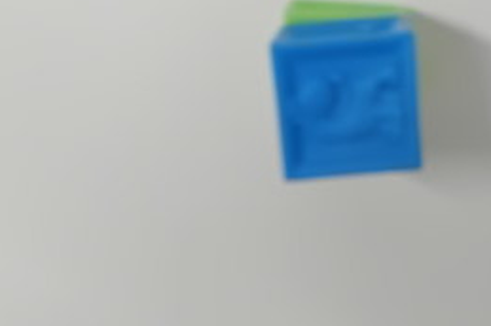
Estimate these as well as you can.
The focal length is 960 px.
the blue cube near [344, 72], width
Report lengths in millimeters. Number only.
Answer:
52
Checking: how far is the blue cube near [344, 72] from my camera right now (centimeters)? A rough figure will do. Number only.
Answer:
36
